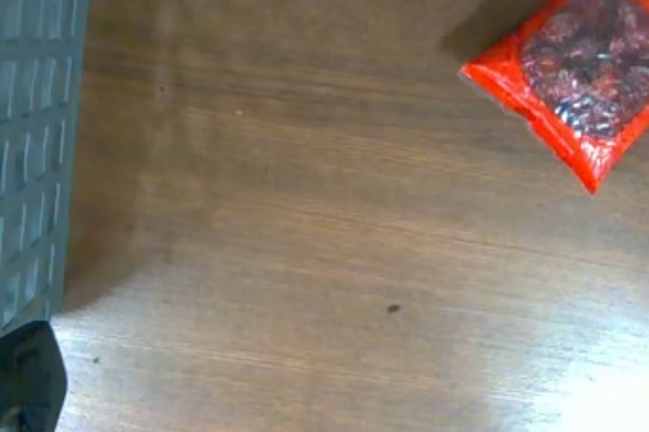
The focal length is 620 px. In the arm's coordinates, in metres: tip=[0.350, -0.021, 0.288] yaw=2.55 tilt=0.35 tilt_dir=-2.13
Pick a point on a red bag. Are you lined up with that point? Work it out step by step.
Red bag: at (589, 70)
Going straight down, the gripper lands at: (371, 137)
Offset right in the image ≈ 0.125 m
Offset up in the image ≈ 0.044 m
Image right, in the arm's axes = (cos(yaw), sin(yaw)) = (cos(2.55), sin(2.55)) = (-0.830, 0.558)
Image up, in the arm's axes = (-sin(yaw), cos(yaw)) = (-0.558, -0.830)
Move = offset right * image right + offset up * image up = 0.125 * (-0.830, 0.558) + 0.044 * (-0.558, -0.830) = (-0.128, 0.033) m
New position = tip + move = (0.350, -0.021) + (-0.128, 0.033) = (0.222, 0.012) m
Length of the move = sqrt((-0.128)^2 + 0.033^2) = 0.132 m
Lined up (within 0.02 m)? 0.132 >= 0.02, so no
